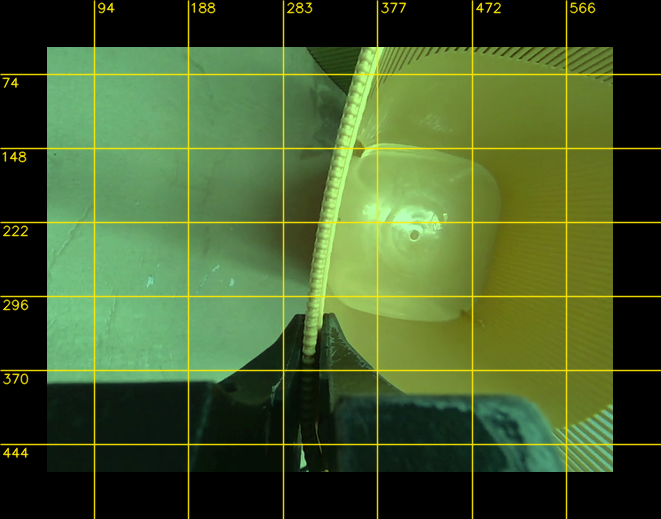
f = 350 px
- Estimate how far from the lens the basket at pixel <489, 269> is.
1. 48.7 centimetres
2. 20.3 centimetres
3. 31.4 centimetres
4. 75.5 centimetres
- 3. 31.4 centimetres
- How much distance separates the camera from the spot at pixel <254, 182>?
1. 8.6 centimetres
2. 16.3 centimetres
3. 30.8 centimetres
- 3. 30.8 centimetres
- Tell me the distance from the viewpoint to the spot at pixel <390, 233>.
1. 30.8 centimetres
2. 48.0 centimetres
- 1. 30.8 centimetres
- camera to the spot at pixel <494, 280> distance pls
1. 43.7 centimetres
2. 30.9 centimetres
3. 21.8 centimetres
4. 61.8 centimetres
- 2. 30.9 centimetres
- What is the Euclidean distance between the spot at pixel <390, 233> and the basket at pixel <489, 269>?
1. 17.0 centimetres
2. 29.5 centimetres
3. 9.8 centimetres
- 3. 9.8 centimetres
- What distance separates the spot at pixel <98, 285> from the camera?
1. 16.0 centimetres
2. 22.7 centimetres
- 2. 22.7 centimetres
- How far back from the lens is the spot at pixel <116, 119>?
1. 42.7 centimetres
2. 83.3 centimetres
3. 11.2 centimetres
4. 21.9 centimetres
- 4. 21.9 centimetres
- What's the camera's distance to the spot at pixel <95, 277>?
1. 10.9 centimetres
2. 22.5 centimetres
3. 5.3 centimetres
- 2. 22.5 centimetres
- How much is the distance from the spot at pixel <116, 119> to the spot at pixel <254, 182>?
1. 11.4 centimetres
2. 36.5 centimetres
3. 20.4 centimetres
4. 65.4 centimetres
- 1. 11.4 centimetres
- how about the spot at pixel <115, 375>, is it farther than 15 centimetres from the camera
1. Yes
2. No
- 1. Yes
